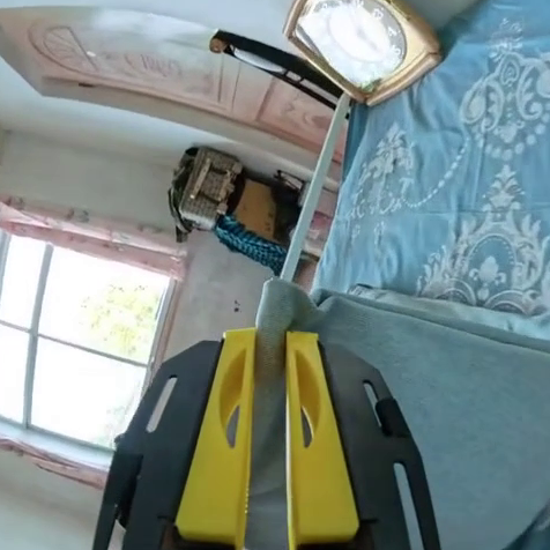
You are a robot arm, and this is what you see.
| sensor-to-spot at (146, 242) distance | 2.68m |
| the spot at (472, 110) depth value | 0.48m |
| sensor-to-spot at (505, 139) distance | 0.39m |
| estimated 3D distance, the spot at (250, 135) to the spot at (146, 242) | 1.34m |
| the spot at (472, 110) ↔ the spot at (119, 281) distance | 3.01m |
| the spot at (109, 401) or the spot at (253, 87) farther away | The spot at (109, 401) |
